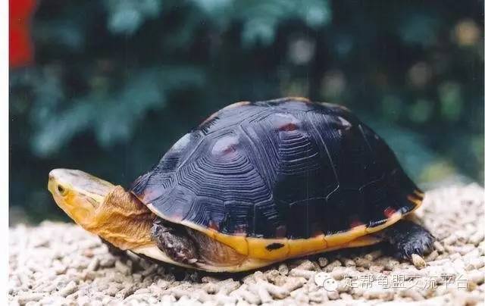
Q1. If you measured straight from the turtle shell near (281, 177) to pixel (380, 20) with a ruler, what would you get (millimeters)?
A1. Approximately 203 millimeters.

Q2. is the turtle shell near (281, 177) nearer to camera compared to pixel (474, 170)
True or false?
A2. True

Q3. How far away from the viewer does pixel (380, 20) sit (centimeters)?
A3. That's 61.5 centimeters.

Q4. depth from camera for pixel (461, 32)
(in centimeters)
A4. About 58.8 centimeters.

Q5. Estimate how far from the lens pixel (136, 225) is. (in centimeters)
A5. Roughly 47.5 centimeters from the viewpoint.

